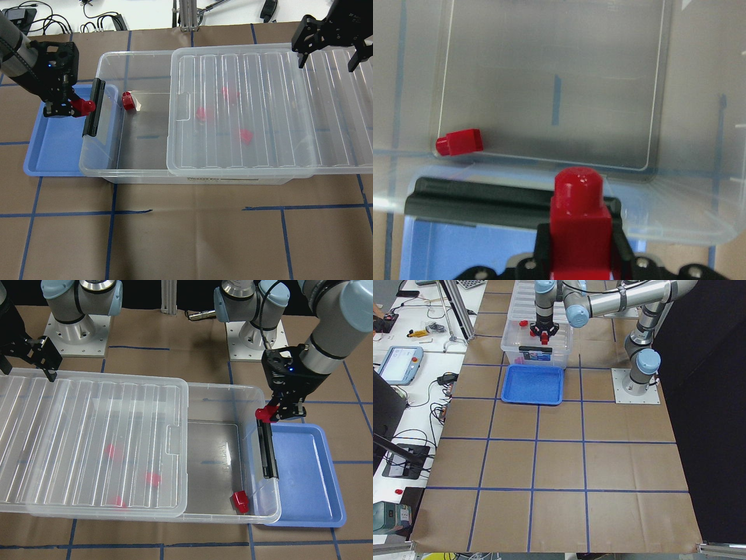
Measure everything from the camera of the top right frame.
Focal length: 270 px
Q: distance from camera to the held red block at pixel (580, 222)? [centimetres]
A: approx. 14.6 centimetres
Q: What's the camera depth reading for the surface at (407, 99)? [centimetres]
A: approx. 39.9 centimetres
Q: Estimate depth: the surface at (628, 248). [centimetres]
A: approx. 12.7 centimetres
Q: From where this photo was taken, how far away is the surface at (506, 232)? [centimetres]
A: approx. 39.9 centimetres
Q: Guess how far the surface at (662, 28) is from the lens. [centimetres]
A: approx. 38.8 centimetres
